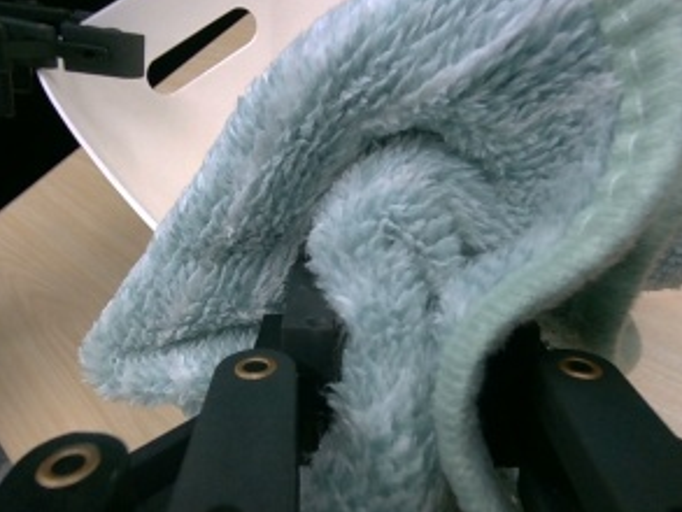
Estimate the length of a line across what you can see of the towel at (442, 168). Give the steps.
Physical size ≈ 6.4 cm
Endpoints: (294, 42), (620, 320)
Apparent size = √((620 - 294)² + (320 - 42)²) = 428 px
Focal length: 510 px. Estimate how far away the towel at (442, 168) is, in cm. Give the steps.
Distance = focal length × physical size / apparent size = 510 × 6.4 / 428 = 7.6 cm
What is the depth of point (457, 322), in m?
0.07
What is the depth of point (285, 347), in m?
0.08
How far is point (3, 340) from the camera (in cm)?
35.4
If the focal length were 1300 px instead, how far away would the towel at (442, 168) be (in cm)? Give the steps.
Distance = focal length × physical size / apparent size = 1300 × 6.4 / 428 = 19.4 cm
